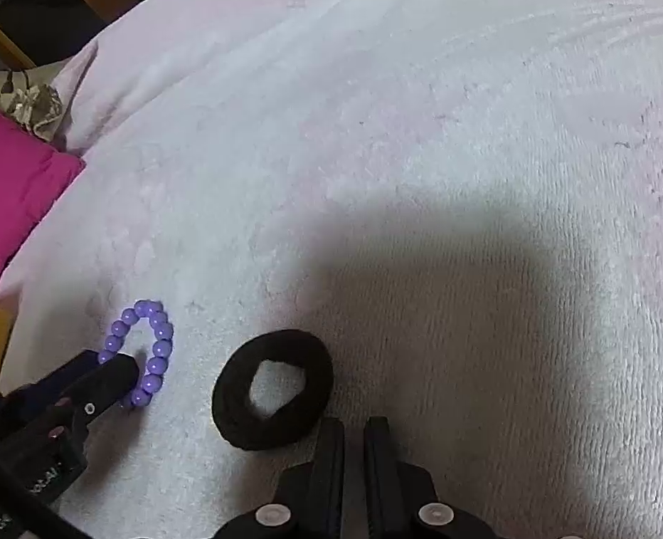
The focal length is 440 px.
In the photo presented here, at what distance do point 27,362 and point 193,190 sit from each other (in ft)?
0.613

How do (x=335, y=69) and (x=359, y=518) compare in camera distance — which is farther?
(x=335, y=69)

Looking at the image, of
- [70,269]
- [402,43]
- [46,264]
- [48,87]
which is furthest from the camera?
[48,87]

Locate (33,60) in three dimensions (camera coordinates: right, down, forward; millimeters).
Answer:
(-720, -526, 787)

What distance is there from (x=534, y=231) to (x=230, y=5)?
0.445 m

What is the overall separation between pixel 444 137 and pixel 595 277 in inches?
3.39

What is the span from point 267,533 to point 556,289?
100mm

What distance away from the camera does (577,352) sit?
0.103 meters

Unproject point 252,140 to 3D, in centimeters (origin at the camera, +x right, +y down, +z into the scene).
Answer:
(-4.6, -7.5, 24.4)

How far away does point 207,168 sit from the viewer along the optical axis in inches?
10.06

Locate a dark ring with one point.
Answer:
[271,386]

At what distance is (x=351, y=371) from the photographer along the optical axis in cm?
13.6

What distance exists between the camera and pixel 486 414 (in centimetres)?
10.8

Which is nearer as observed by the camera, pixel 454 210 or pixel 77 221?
pixel 454 210

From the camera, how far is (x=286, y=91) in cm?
25.8

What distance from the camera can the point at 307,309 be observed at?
6.28 inches

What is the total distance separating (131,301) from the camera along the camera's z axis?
0.229 m

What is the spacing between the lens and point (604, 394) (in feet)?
0.306
